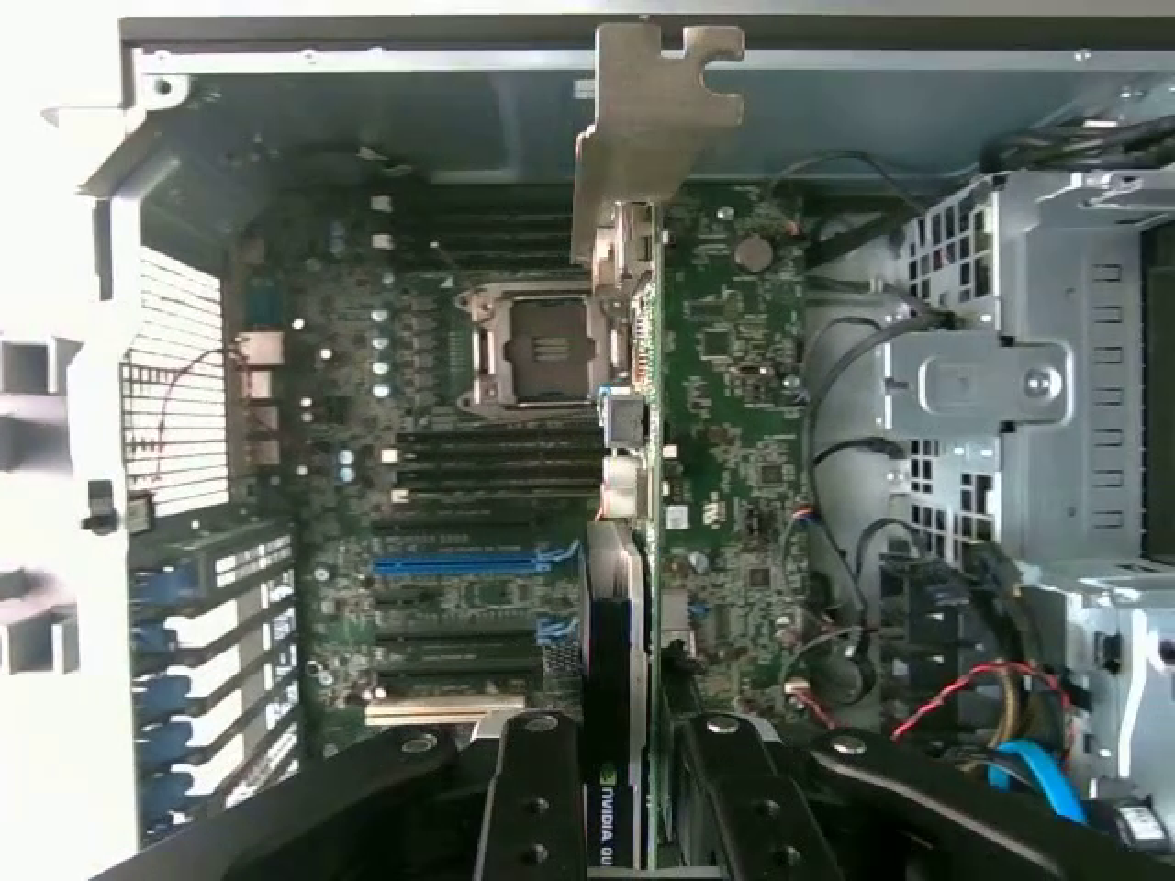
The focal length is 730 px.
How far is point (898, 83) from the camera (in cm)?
27.5
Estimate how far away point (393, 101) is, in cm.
29.0
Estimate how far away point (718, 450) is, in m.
0.41
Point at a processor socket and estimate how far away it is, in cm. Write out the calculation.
Position in the image: (548, 347)
Edges: (541, 281), (543, 415)
Size in pixels = √((543 − 541)² + (415 − 281)²) = 134 px
True size ≈ 7.4 cm
Distance = focal length × true size / size in pixels = 730 × 7.4 / 134 = 40.3 cm
